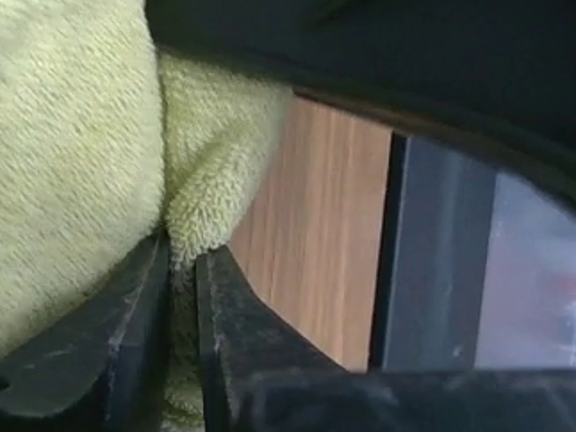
> What's the camera's distance to pixel (200, 50) (centimetres)? Leave out the unit.
12.8
> Looking at this photo, what's the depth of pixel (437, 115) (centimetres)? Leave out the unit.
11.1
> does pixel (466, 50) exceed 20 cm in distance from the camera
no
> Give the depth of pixel (52, 113) relative to the camera. Measure in centimetres. Leave out the unit.
10.6
> Checking: how far is pixel (186, 8) from my camera right now (centimetres)? Leave out the unit.
12.8
> Now find how far pixel (172, 386) is from pixel (437, 115). Measure in centimetres. Leave out the unit.
6.9
> I'd like the distance from the camera to pixel (259, 11). Measure in centimetres. Leave out the unit.
12.4
